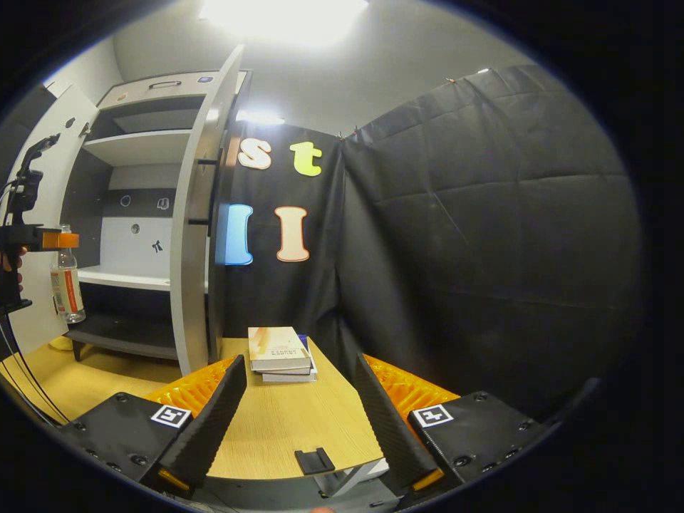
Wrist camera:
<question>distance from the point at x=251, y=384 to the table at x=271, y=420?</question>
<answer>17.7 cm</answer>
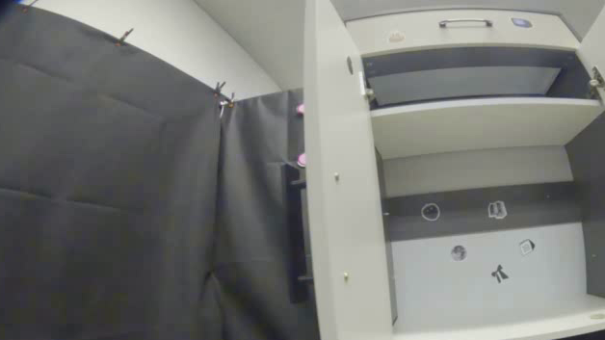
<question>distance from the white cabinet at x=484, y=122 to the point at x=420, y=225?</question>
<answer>32.6 cm</answer>
